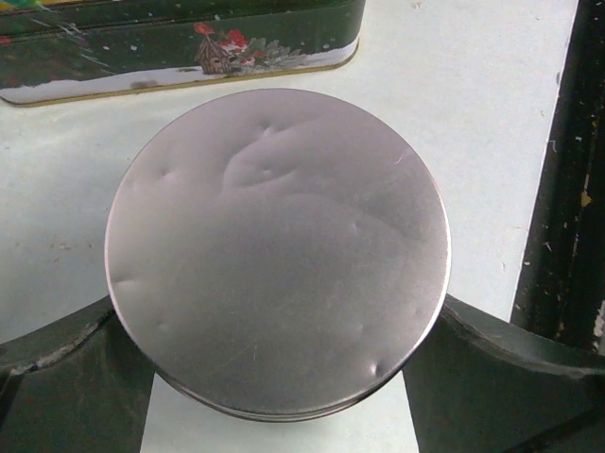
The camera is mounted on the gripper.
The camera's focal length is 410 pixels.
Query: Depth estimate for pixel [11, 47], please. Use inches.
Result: 5.7
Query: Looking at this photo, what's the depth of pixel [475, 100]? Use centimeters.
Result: 18.3
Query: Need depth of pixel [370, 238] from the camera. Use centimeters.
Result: 9.6
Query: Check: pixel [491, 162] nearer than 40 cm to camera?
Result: yes
